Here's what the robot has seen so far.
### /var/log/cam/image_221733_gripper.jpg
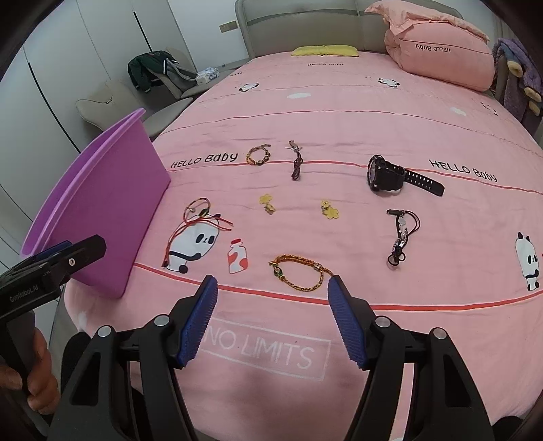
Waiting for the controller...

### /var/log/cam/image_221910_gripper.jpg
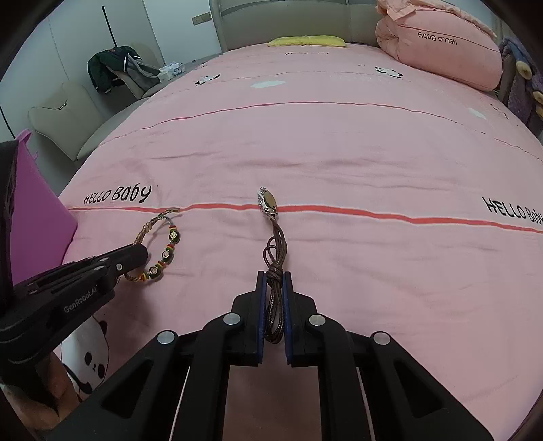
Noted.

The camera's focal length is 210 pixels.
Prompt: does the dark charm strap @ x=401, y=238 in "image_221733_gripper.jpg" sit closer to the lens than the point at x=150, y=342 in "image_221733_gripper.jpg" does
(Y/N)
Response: N.

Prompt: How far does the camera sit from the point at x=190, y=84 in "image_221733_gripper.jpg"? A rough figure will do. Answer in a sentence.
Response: The camera sees the point at x=190, y=84 in "image_221733_gripper.jpg" at a depth of 46 in.

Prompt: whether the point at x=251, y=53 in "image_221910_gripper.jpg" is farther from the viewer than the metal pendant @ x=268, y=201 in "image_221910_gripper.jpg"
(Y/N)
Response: Y.

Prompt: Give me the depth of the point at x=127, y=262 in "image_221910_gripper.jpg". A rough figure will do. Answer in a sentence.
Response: The camera is separated from the point at x=127, y=262 in "image_221910_gripper.jpg" by 5 in.

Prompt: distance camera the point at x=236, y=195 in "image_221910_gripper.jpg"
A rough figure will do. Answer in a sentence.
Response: Relative to the camera, the point at x=236, y=195 in "image_221910_gripper.jpg" sits at a depth of 7 in.

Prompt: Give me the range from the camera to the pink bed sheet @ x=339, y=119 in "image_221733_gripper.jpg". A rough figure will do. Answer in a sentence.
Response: The scene depth at the pink bed sheet @ x=339, y=119 in "image_221733_gripper.jpg" is 17 in.

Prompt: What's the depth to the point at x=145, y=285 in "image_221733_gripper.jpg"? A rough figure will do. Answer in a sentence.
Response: The range from the camera to the point at x=145, y=285 in "image_221733_gripper.jpg" is 11 in.

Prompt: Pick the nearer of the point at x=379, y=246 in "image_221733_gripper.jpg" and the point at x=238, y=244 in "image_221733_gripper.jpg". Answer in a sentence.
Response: Comparing the point at x=379, y=246 in "image_221733_gripper.jpg" and the point at x=238, y=244 in "image_221733_gripper.jpg", the smaller distance from the camera belongs to the point at x=379, y=246 in "image_221733_gripper.jpg".

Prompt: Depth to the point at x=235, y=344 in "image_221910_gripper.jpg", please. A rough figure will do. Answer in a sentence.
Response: The picture puts the point at x=235, y=344 in "image_221910_gripper.jpg" at a depth of 3 in.

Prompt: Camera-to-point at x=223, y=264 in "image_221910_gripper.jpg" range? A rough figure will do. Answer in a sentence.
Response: The distance from the camera to the point at x=223, y=264 in "image_221910_gripper.jpg" comes out to 6 in.

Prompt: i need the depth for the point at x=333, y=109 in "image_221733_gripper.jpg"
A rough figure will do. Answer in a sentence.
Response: The picture puts the point at x=333, y=109 in "image_221733_gripper.jpg" at a depth of 19 in.

